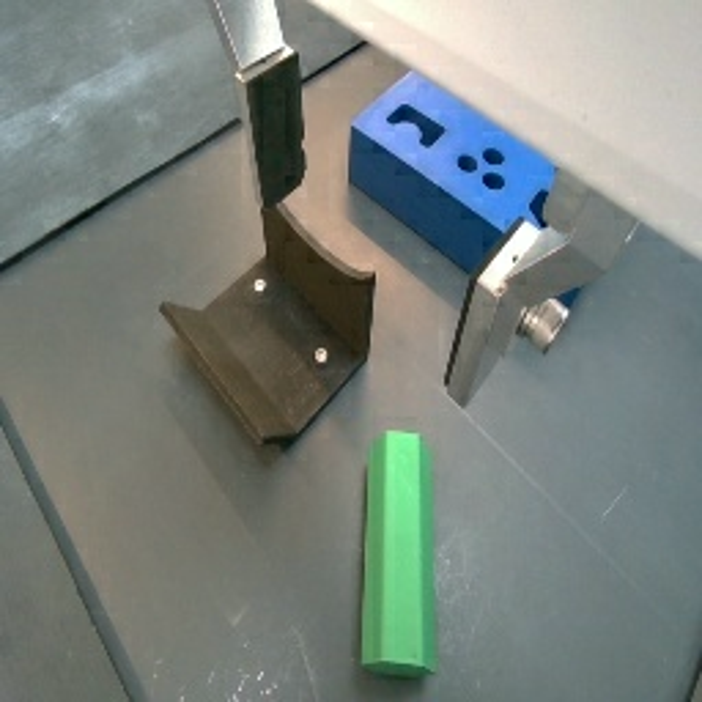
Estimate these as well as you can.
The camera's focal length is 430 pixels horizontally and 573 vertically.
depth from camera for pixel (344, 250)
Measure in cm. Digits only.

39.6

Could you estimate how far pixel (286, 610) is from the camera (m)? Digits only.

0.260

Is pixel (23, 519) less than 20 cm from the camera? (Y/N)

N

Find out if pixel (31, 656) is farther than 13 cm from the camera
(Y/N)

Y

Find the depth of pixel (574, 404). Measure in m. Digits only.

0.328

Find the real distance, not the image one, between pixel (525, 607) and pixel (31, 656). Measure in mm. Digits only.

276

